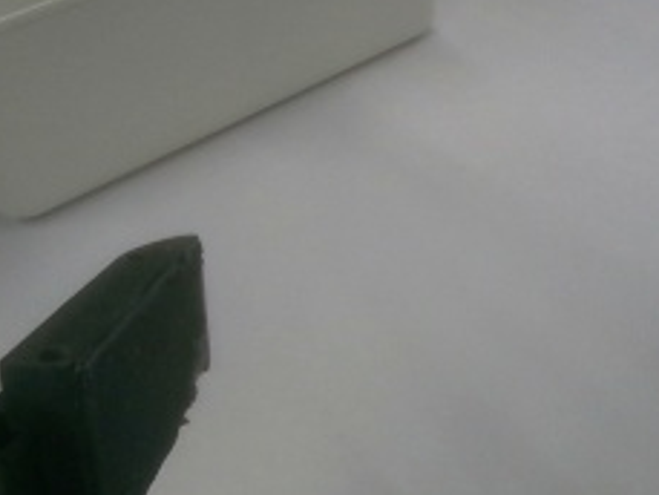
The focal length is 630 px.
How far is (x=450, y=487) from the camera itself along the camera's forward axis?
0.624ft

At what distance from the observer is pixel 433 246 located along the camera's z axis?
25.6cm

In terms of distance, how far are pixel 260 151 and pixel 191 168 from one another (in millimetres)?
35

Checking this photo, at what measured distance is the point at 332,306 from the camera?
245mm

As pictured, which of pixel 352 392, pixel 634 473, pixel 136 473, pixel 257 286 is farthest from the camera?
pixel 257 286

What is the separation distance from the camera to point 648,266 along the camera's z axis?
0.229m

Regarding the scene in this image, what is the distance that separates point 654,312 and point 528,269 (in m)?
0.048

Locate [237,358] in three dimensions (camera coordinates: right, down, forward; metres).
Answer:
(-0.033, 0.041, 0.237)

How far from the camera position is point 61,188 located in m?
0.302

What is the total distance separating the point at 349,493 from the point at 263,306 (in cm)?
8.3

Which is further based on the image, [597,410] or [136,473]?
[597,410]

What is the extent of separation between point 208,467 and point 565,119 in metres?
0.222

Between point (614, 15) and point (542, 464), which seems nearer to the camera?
point (542, 464)

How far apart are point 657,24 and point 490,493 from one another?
0.943ft

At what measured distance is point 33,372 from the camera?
0.220 ft

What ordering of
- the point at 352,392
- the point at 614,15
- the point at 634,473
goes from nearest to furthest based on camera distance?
the point at 634,473, the point at 352,392, the point at 614,15

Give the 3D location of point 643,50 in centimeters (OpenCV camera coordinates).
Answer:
(17.1, -10.7, 32.3)

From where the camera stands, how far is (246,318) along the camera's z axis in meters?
0.249

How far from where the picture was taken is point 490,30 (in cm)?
36.0

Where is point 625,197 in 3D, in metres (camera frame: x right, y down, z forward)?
(0.126, -0.021, 0.255)

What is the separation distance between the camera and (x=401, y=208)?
0.275m

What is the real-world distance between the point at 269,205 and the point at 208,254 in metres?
0.036

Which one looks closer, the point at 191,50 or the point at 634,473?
the point at 634,473
